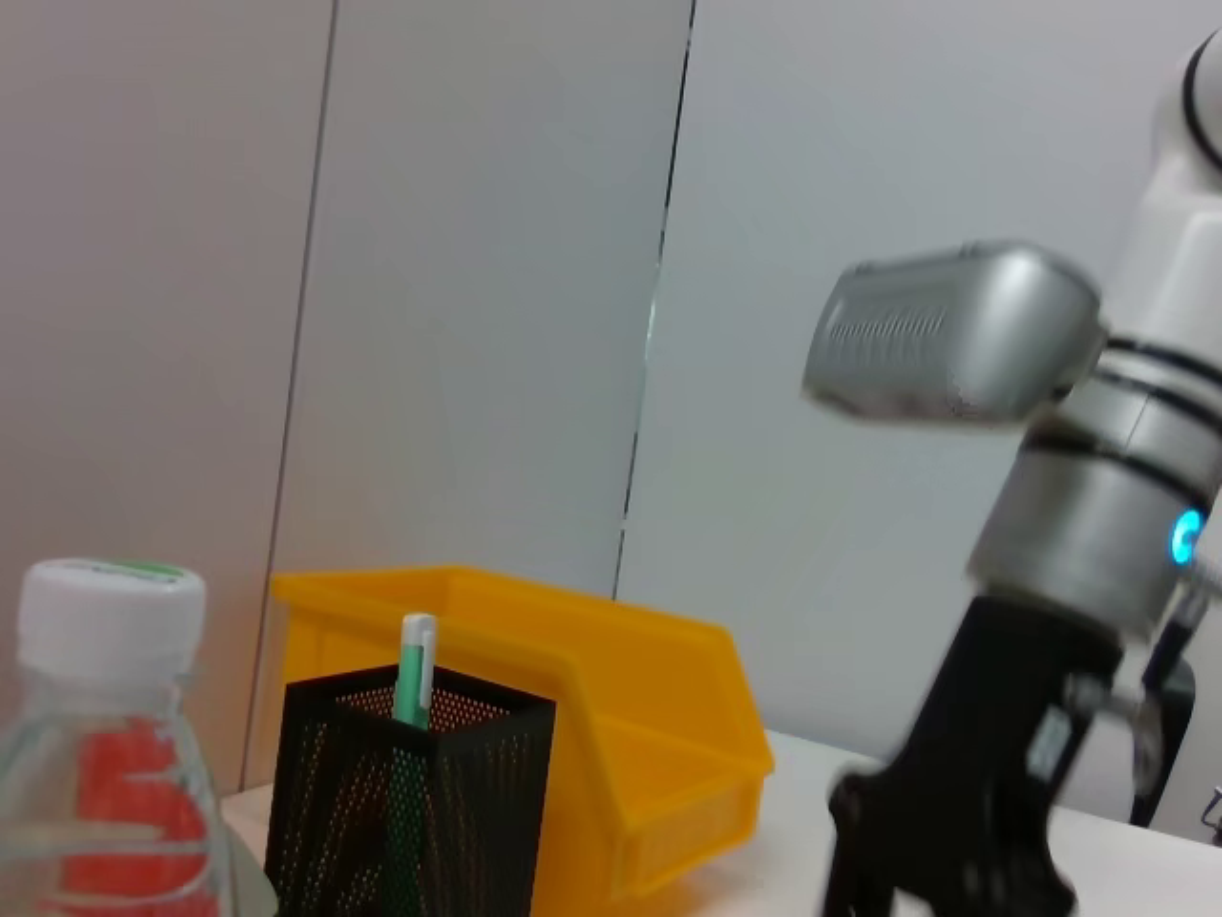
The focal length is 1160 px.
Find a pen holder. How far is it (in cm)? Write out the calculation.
Pixel: (405, 820)
Edges: (276, 783), (542, 812)
Span in the image = √((542 - 276)² + (812 - 783)²) = 268 px
Real span ≈ 9.6 cm
Depth = focal length · real span / span in the image = 1160 · 9.6 / 268 = 41.6 cm
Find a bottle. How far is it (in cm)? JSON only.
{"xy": [111, 831], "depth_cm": 21.7}
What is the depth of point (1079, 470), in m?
0.375
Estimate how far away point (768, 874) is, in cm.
59.0
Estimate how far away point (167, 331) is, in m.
0.522
